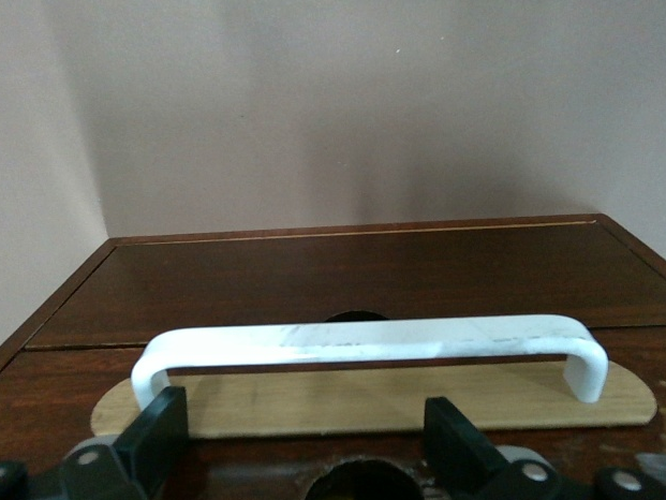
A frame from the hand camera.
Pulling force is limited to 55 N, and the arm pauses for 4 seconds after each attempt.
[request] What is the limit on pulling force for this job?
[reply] The pulling force is limited to 55 N.
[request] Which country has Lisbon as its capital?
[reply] Portugal
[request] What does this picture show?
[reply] A white handle on a pale wooden plate is fixed to dark wooden furniture, with black gripper fingers in front and a plain light wall behind.
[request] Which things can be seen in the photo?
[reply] White handle, pale wooden plate, dark wooden furniture, wall, black gripper fingers
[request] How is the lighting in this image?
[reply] The lighting is rather dim, with soft shadows on the wall.
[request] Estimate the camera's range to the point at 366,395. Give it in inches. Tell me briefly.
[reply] It's 6.2 inches away.
